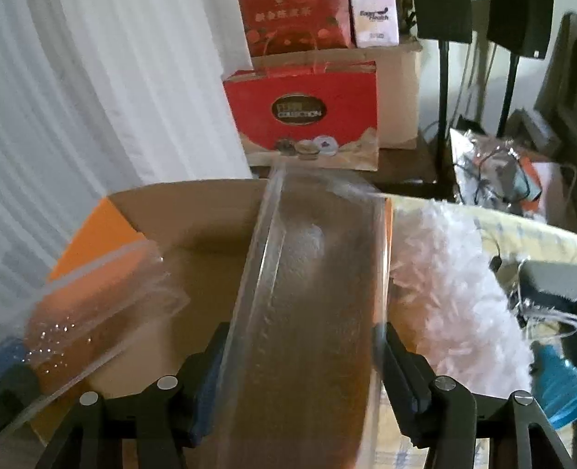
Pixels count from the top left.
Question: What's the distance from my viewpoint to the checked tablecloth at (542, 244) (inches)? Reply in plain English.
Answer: Relative to the camera, the checked tablecloth at (542, 244) sits at a depth of 8.7 in.

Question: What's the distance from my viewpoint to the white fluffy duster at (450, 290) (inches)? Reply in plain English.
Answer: Relative to the camera, the white fluffy duster at (450, 290) sits at a depth of 6.3 in.

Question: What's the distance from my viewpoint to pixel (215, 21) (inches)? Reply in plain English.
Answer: Relative to the camera, pixel (215, 21) sits at a depth of 18.6 in.

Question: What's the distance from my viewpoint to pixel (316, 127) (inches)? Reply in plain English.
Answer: Relative to the camera, pixel (316, 127) sits at a depth of 22.4 in.

